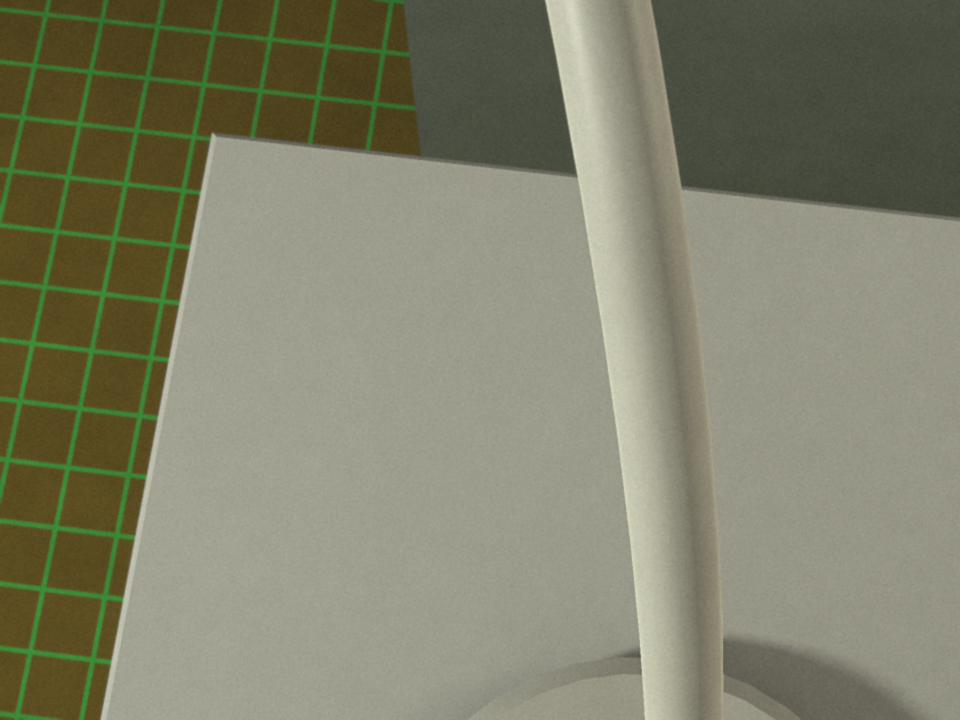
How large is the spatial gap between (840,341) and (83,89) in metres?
1.054

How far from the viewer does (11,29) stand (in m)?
1.458

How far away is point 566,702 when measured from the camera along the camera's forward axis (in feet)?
1.487

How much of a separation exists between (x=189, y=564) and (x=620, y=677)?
0.121 metres

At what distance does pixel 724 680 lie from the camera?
1.501 feet

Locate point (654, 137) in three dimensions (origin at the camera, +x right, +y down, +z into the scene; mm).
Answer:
(19, -25, 198)

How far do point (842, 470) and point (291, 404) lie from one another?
6.05 inches

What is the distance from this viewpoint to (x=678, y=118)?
1145mm

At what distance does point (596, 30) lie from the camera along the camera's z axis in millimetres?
193

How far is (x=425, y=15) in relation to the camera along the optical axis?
1.056m

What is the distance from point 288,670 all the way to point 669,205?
0.300 metres

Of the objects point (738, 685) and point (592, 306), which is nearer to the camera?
point (738, 685)

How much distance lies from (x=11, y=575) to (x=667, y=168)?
3.925 ft

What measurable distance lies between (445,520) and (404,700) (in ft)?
0.163

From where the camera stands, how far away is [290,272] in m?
0.508

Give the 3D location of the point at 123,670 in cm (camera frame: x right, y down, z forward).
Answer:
(-9.5, 8.3, 47.5)

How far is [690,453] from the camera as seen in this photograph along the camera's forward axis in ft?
0.707

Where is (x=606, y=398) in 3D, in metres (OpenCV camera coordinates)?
(0.035, 0.011, 0.496)

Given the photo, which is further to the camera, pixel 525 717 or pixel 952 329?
pixel 952 329

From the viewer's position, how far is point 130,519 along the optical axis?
1.334 m
